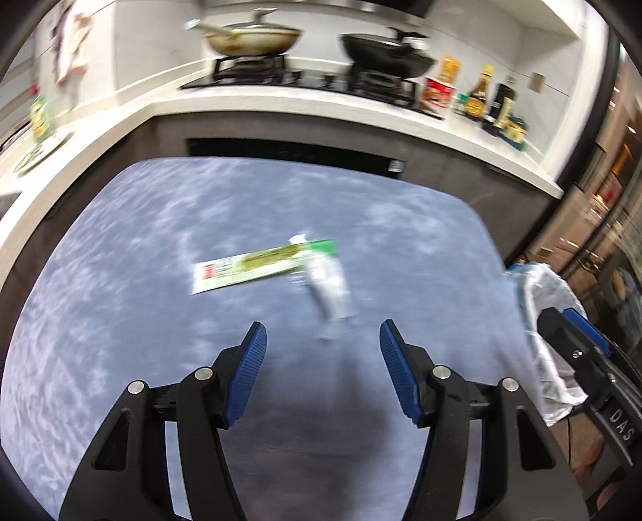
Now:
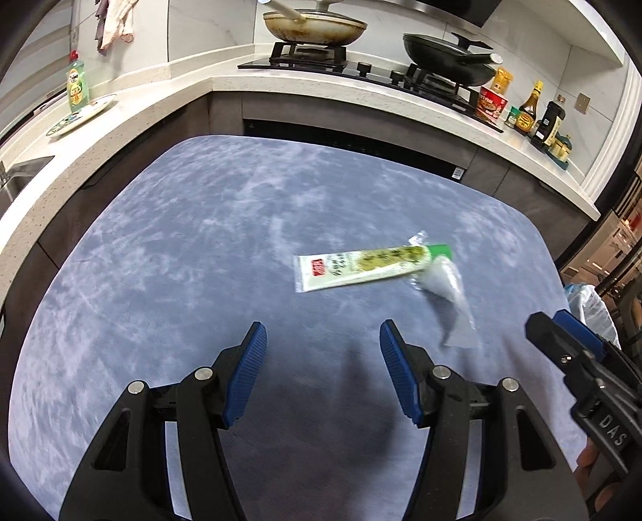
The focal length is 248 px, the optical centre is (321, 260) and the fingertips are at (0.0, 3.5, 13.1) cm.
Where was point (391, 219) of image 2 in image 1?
[291, 220]
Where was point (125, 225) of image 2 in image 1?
[77, 250]
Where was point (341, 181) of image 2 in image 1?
[249, 190]
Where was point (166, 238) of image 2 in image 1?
[105, 257]
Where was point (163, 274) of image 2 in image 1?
[101, 287]
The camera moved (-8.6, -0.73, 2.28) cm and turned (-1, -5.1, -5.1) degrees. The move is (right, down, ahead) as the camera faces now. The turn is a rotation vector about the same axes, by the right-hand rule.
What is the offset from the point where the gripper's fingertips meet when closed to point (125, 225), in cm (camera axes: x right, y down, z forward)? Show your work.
Same point in image 1: (77, 250)
Lens distortion: too large to triangulate
Depth: about 22.0 cm
Right of the camera: about -23.0 cm
Down from the camera: about -4.1 cm
From the fingertips = (right, down, depth) - fingertips = (-23.0, -4.1, 22.0) - (0.0, 3.5, 13.1) = (-23.0, -7.6, 8.9) cm
Is that point where the fingertips would close? no
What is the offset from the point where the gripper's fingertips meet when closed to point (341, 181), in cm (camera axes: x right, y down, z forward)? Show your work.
Same point in image 1: (249, 190)
Lens distortion: too large to triangulate
Depth: about 29.8 cm
Right of the camera: about 2.5 cm
Down from the camera: about -9.9 cm
From the fingertips = (right, down, depth) - fingertips = (2.5, -9.9, 29.8) - (0.0, 3.5, 13.1) = (2.5, -13.4, 16.7) cm
Is that point where the fingertips would close? no
